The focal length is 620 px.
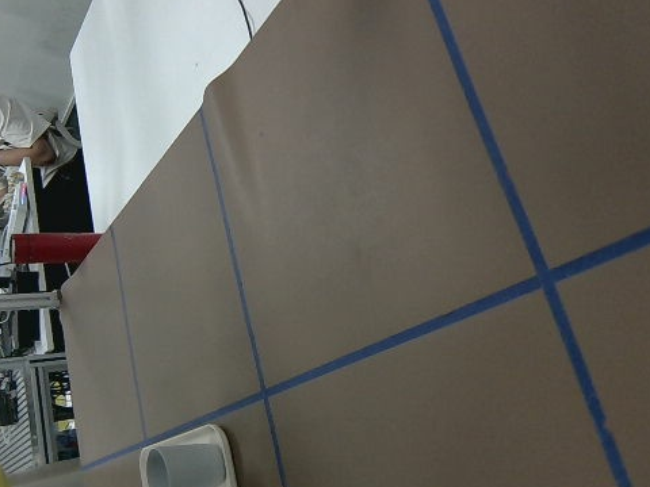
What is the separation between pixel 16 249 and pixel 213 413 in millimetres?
715

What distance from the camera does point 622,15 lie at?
1.368 ft

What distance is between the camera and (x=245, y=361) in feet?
2.46

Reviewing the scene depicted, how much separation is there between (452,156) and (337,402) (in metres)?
0.27

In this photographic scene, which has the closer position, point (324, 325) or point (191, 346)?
point (324, 325)

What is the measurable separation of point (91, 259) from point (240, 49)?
1.650 ft

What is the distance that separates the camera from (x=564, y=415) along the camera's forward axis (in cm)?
44.0

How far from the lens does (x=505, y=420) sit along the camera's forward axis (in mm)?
475

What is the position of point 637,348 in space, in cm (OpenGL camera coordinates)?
(19.6, -6.6, -40.4)

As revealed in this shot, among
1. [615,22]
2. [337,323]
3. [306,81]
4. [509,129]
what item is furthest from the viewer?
[306,81]

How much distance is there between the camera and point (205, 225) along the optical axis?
83.5cm

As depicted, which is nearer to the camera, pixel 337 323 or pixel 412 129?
pixel 412 129

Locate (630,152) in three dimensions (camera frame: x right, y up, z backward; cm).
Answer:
(19.5, 5.8, -41.0)

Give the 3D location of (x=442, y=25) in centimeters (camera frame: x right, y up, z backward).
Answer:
(9.8, 18.3, -53.1)

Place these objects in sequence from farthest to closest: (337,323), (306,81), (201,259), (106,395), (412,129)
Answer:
(106,395) → (201,259) → (306,81) → (337,323) → (412,129)

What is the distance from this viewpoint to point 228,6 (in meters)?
1.02

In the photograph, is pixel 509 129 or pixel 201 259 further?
pixel 201 259

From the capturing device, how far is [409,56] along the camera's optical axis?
0.56 m

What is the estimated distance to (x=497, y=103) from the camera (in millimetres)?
487

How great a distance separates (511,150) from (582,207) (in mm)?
72

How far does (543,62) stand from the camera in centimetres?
45.9

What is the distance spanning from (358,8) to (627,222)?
0.34 m

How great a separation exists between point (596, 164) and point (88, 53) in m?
1.42
